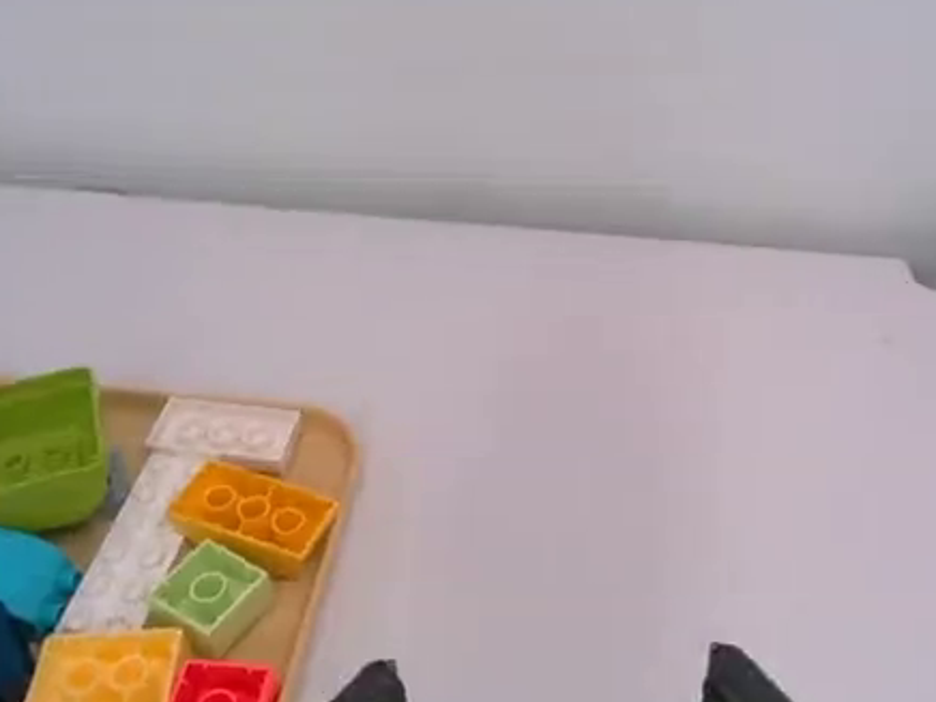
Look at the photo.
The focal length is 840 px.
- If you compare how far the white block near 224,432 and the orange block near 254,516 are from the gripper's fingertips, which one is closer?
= orange block
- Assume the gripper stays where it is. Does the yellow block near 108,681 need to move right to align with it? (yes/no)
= Yes
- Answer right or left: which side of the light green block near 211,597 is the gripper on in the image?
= right
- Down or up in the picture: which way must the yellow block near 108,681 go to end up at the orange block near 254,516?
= up
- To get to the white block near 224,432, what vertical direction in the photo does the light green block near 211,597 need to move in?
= up
